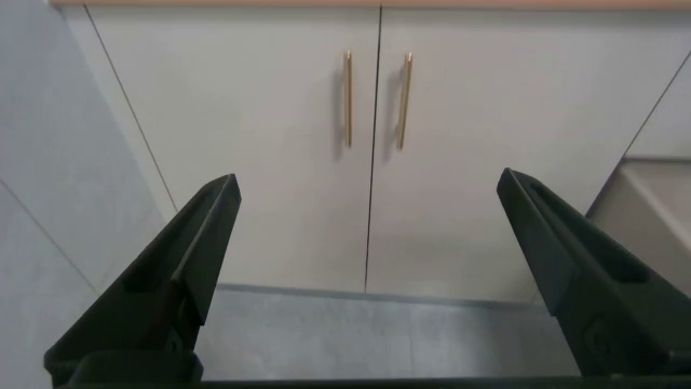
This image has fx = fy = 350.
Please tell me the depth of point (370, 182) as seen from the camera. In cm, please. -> 62.0 cm
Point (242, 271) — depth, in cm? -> 82.9 cm
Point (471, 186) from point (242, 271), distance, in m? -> 0.551 m
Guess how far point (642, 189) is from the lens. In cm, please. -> 50.7 cm
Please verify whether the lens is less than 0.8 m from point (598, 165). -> yep
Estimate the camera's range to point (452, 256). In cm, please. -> 73.7 cm
